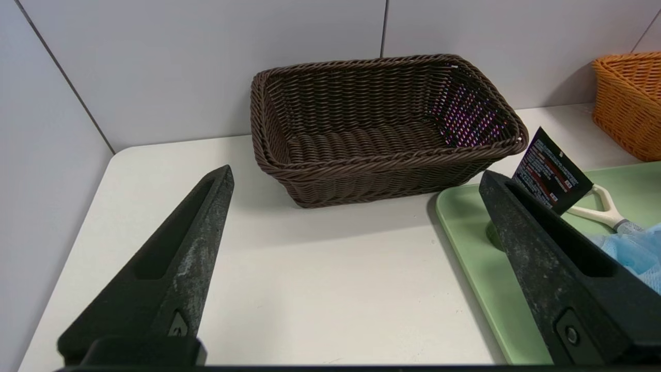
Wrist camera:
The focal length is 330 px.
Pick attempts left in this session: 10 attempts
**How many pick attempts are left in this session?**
There are 10 attempts left in this session.

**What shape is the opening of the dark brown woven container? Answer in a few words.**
A rounded rectangle

**Please give distance of the spot at <550, 173> from the surface at <603, 311>. Answer in a sentence.**
It comes to 11.0 inches.

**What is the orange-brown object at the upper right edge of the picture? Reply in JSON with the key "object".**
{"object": "wicker basket"}

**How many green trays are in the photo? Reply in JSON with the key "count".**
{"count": 1}

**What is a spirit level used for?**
A spirit level is used to check whether a surface is perfectly horizontal or vertical.

